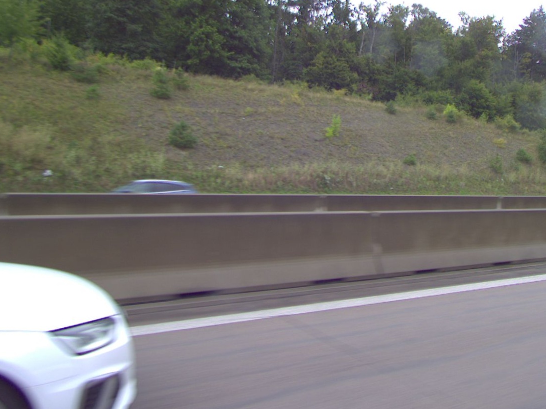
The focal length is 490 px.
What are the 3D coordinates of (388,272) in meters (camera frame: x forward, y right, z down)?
(7.86, 1.87, 1.06)

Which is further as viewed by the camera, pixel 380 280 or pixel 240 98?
pixel 240 98

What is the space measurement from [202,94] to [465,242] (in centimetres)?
3404

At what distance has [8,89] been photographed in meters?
32.4

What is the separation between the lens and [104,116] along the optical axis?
33.1 meters

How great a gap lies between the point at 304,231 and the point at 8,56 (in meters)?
35.4

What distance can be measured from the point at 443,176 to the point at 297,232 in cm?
3787

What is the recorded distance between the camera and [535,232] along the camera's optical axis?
993 centimetres

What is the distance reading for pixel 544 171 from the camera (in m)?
52.4

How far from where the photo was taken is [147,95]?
37337 millimetres

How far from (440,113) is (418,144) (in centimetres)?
1214

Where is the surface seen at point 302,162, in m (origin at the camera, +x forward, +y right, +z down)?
(36.27, 2.19, -3.02)

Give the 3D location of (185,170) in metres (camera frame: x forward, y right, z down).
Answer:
(30.97, -5.41, -2.06)

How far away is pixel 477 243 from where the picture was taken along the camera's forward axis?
9034 millimetres

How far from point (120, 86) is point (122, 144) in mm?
8144

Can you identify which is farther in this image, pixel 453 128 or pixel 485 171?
pixel 453 128

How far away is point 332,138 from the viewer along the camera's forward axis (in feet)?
136

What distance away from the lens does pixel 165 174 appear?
30237 millimetres

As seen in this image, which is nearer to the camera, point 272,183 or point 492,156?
point 272,183

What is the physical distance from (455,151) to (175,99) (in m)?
28.1

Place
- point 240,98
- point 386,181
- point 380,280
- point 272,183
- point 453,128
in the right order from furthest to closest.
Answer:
point 453,128 > point 240,98 > point 386,181 > point 272,183 > point 380,280

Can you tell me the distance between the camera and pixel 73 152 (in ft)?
92.8

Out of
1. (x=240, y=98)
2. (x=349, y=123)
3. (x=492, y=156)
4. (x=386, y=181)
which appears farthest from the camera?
(x=492, y=156)
